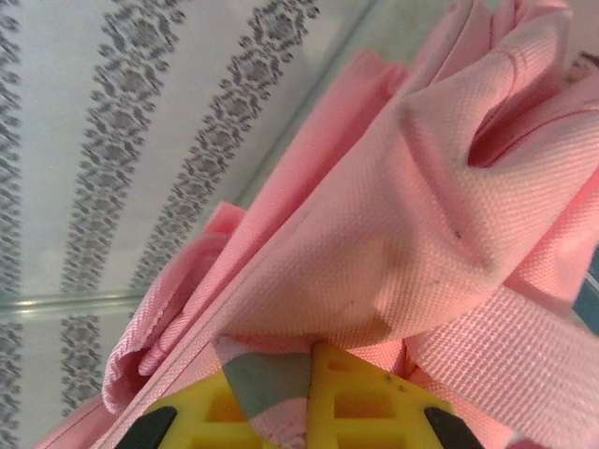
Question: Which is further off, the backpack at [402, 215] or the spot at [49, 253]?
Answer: the spot at [49, 253]

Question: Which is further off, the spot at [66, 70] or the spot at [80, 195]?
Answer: the spot at [80, 195]

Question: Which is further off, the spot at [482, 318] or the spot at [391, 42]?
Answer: the spot at [391, 42]

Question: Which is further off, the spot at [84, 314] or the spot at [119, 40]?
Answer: the spot at [84, 314]

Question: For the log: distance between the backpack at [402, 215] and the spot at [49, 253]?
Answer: 29.1 inches

